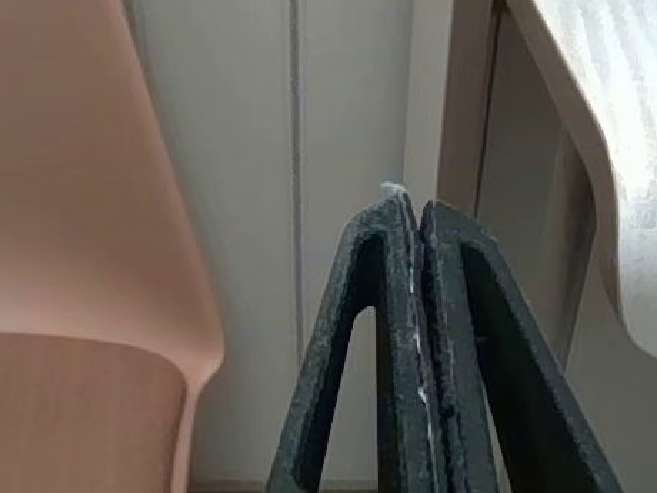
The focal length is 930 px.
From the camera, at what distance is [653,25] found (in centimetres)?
30.0

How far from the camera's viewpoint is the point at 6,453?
46.5cm

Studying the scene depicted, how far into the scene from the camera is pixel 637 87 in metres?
0.266

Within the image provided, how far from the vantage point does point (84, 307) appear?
1.859 ft

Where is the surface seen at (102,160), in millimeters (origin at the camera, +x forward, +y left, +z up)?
(529, 129, 49)

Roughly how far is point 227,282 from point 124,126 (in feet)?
0.801

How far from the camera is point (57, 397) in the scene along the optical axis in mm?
502

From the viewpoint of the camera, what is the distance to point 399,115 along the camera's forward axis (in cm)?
65.4

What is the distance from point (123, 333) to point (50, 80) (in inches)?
6.08

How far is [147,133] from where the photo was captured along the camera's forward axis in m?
0.514

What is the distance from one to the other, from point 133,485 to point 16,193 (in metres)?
0.202

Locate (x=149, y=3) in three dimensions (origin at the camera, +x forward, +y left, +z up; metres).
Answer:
(0.599, 0.116, 0.157)

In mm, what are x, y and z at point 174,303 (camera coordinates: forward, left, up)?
(554, 92, -34)

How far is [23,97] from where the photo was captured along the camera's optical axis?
20.63 inches

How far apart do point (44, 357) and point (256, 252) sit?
22.0 centimetres

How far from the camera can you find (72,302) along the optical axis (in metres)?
0.568

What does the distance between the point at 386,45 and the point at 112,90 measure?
0.648 ft
